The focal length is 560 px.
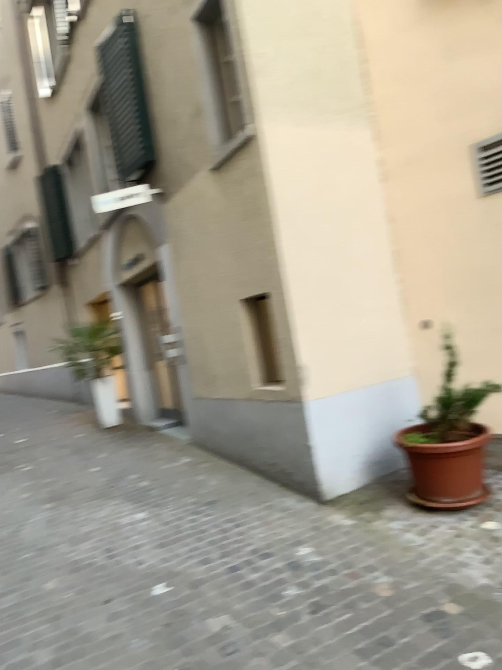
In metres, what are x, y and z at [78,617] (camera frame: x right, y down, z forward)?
(-0.88, 1.44, 2.85)

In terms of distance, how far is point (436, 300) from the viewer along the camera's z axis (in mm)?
4203

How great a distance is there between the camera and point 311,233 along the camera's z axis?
4145 millimetres

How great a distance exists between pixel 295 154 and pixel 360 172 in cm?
62

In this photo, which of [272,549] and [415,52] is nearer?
[272,549]

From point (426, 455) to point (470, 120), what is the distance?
2.26 m

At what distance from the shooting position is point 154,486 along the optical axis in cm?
474

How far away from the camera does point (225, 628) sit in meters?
2.59

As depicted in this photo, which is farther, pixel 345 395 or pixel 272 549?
pixel 345 395

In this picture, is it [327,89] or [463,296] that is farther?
[327,89]

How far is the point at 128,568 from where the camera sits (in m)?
3.32

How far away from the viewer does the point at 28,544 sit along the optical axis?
386 cm

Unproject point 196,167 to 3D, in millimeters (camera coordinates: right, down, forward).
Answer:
(-489, -1449, 4930)

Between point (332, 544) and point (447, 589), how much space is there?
2.46ft

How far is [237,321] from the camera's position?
469cm

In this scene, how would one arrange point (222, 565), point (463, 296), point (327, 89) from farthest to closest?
point (327, 89), point (463, 296), point (222, 565)

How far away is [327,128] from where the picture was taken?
4.31m

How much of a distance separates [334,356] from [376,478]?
0.98 m

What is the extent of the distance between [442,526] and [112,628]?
190 centimetres

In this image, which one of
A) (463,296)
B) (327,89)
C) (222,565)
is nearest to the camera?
(222,565)

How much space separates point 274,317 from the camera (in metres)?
4.19

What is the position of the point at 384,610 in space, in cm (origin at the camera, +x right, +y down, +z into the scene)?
(61, 127, 258)

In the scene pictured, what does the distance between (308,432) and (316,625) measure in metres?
1.55
